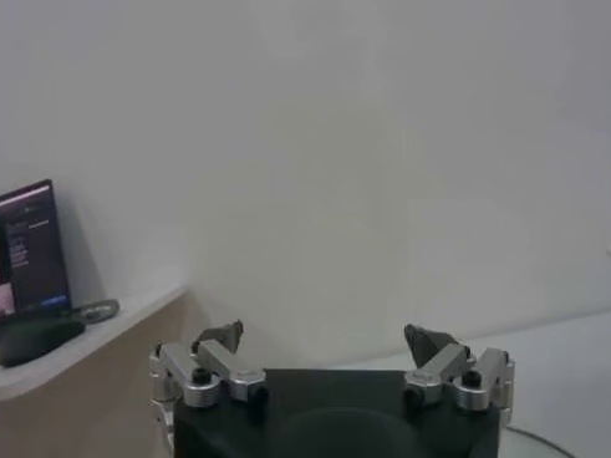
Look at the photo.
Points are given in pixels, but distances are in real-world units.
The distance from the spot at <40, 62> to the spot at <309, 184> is 546 mm.
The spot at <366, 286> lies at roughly 680 mm from the camera.
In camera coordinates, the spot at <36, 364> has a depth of 469 mm.
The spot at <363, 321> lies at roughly 691 mm from the camera.
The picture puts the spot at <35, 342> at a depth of 496 mm.
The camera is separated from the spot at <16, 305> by 773 mm.
